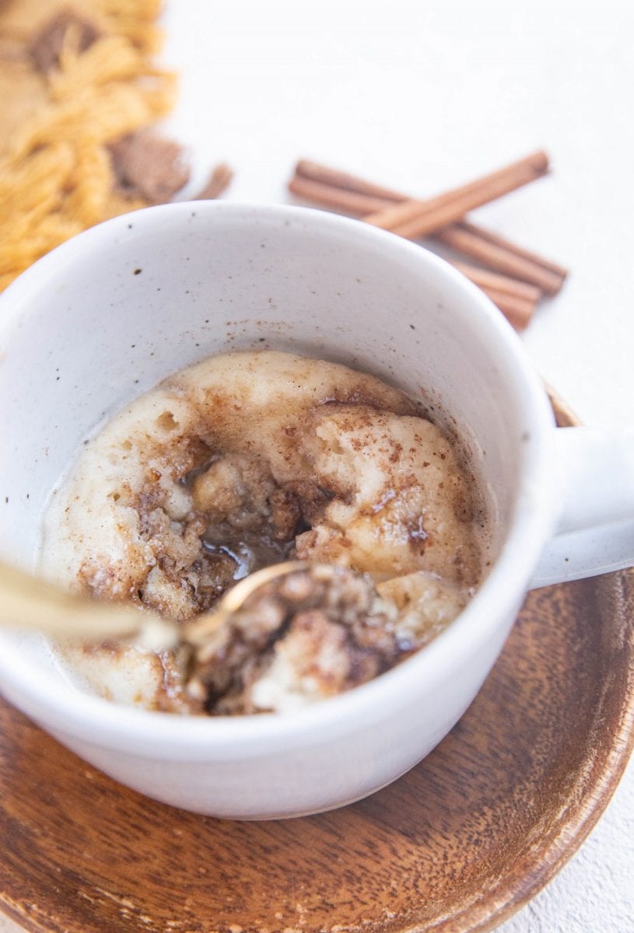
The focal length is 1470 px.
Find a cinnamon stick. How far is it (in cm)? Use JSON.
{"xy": [448, 234], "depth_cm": 34.9}
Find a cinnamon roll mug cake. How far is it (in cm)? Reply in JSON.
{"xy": [257, 511], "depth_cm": 27.5}
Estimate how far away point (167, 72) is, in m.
0.39
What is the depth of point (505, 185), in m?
0.35
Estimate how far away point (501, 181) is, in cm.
35.3
